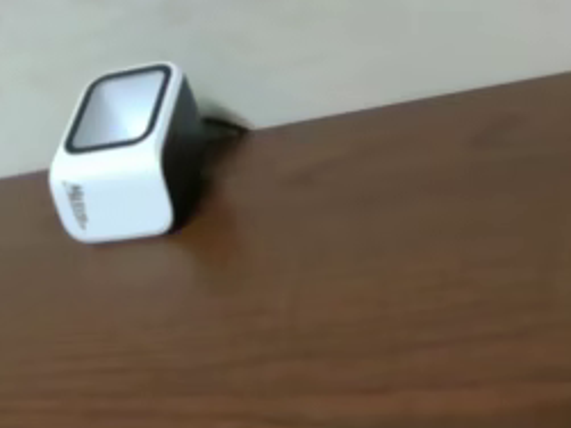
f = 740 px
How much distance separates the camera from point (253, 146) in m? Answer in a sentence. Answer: In this image, the depth of point (253, 146) is roughly 0.615 m.
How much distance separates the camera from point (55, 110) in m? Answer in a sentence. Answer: In this image, the depth of point (55, 110) is roughly 0.665 m.
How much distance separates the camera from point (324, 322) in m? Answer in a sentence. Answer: In this image, the depth of point (324, 322) is roughly 0.395 m.
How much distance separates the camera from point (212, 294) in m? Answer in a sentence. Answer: In this image, the depth of point (212, 294) is roughly 0.446 m.
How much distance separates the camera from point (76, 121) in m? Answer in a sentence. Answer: In this image, the depth of point (76, 121) is roughly 0.544 m.
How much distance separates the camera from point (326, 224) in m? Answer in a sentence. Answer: In this image, the depth of point (326, 224) is roughly 0.479 m.
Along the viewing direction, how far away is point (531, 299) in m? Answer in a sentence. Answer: Along the camera's viewing axis, point (531, 299) is 0.363 m out.
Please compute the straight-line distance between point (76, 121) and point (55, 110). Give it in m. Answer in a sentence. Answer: A string stretched from point (76, 121) to point (55, 110) would measure 0.133 m.
